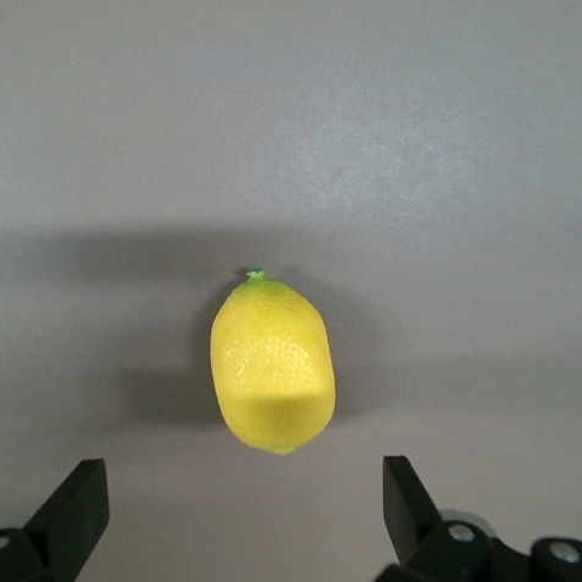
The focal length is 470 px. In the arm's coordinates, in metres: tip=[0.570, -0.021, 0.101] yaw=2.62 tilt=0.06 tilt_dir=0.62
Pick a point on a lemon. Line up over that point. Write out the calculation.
Lemon: pixel (272, 370)
Going straight down, the gripper lands at: (254, 408)
Gap right in the picture ≈ 0.008 m
Gap up in the picture ≈ 0.017 m
Picture right, in the arm's axes = (cos(yaw), sin(yaw)) = (cos(2.62), sin(2.62)) = (-0.867, 0.498)
Picture up, in the arm's axes = (-sin(yaw), cos(yaw)) = (-0.498, -0.867)
Move = gap right × picture right + gap up × picture up = 0.008 × (-0.867, 0.498) + 0.017 × (-0.498, -0.867) = (-0.015, -0.011) m
Target = tip + move = (0.570, -0.021) + (-0.015, -0.011) = (0.555, -0.032) m
Distance to move = √((-0.015)² + (-0.011)²) = 0.019 m
Lined up already (within 0.02 m)? 0.019 < 0.02, so yes
